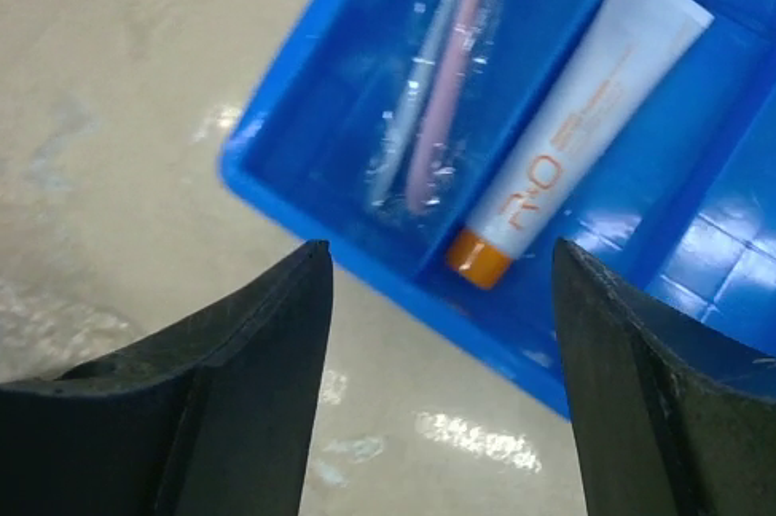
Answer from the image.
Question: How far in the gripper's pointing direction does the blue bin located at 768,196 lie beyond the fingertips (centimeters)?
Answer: 10.3 cm.

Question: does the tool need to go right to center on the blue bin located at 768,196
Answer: yes

